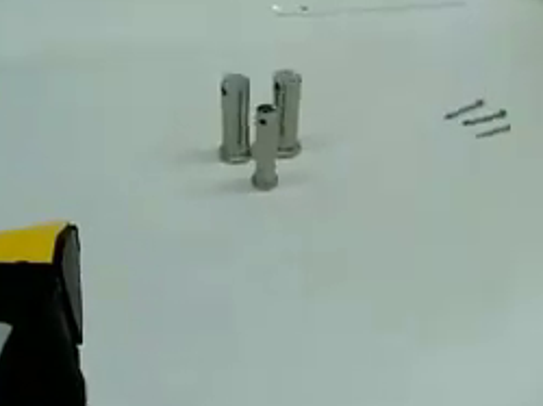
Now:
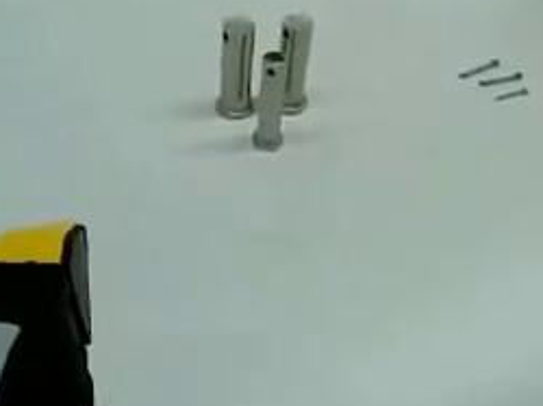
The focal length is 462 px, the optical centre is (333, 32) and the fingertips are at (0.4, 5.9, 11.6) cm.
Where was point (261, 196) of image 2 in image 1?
[260, 236]
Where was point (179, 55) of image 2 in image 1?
[180, 104]
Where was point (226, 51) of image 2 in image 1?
[225, 104]
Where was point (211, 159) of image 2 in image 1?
[213, 202]
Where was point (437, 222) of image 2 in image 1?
[424, 253]
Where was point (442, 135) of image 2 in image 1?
[429, 172]
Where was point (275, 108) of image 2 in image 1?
[270, 153]
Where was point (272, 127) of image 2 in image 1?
[268, 170]
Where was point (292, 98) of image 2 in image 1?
[285, 144]
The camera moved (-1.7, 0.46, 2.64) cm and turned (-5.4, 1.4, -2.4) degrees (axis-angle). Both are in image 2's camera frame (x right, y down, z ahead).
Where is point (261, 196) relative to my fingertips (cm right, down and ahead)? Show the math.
In image 1: (260, 236)
Lens distortion: too large to triangulate
Depth ≈ 23.9 cm
Right of the camera ≈ -3.9 cm
Down from the camera ≈ 9.0 cm
From the fingertips = (right, down, depth) - fingertips = (-3.9, 9.0, 23.9) - (0.4, 5.9, 11.6) = (-4.3, 3.1, 12.3) cm
Between the fingers? no
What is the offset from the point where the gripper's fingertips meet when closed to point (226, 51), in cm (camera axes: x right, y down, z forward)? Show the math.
In image 1: (225, 104)
Lens distortion: too large to triangulate
Depth ≈ 26.9 cm
Right of the camera = (x - centre x) * depth / focal length = (226 - 333) * 26.9 / 462 = -6.2 cm
Down from the camera = (y - centre y) * depth / focal length = (51 - 32) * 26.9 / 462 = 1.1 cm
From the fingertips = (right, down, depth) - fingertips = (-6.2, 1.1, 26.9) - (0.4, 5.9, 11.6) = (-6.6, -4.8, 15.3) cm
Between the fingers? no
